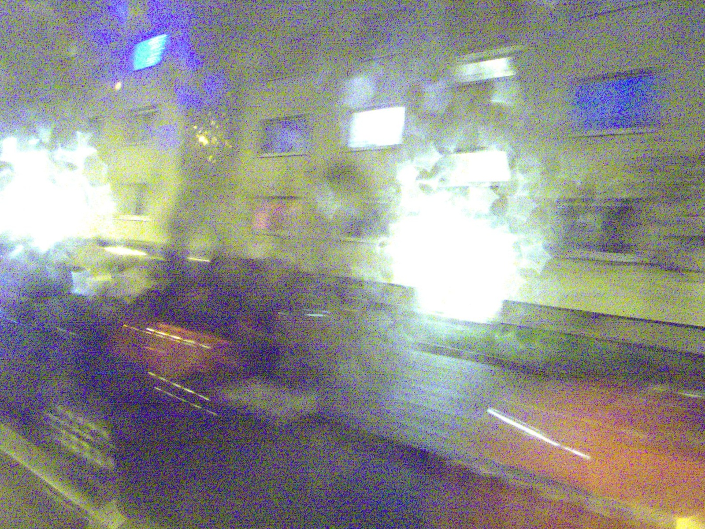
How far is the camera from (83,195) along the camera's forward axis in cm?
1940

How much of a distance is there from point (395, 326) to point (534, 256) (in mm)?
3904

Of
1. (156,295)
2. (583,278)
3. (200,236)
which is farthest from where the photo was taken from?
(200,236)

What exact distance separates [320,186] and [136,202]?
8048mm

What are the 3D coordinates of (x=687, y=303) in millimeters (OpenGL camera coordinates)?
(6953, -793, -9020)

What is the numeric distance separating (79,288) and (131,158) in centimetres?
1557

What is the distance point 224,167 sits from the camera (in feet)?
54.5

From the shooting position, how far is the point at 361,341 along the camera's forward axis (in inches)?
305

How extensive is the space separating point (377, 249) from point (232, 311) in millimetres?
10214

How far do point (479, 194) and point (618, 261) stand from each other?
12.3 feet

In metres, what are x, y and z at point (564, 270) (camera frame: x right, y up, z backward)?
(5.04, -0.14, -10.35)

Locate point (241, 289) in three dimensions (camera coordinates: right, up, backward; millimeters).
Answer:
(-908, -202, -3565)

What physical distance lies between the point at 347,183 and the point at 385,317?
4.77m

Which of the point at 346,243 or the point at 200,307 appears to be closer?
the point at 200,307

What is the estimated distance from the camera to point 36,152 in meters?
22.3

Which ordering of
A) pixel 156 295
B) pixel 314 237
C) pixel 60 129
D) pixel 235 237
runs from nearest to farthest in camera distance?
pixel 156 295 → pixel 314 237 → pixel 235 237 → pixel 60 129

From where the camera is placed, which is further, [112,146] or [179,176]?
[112,146]

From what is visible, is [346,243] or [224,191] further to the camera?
[224,191]

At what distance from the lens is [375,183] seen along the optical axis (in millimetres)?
13464

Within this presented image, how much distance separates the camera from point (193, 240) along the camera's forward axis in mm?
15777

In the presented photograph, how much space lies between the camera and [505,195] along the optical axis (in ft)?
36.8

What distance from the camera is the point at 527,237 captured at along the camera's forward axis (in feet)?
35.7

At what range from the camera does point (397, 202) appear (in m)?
13.0
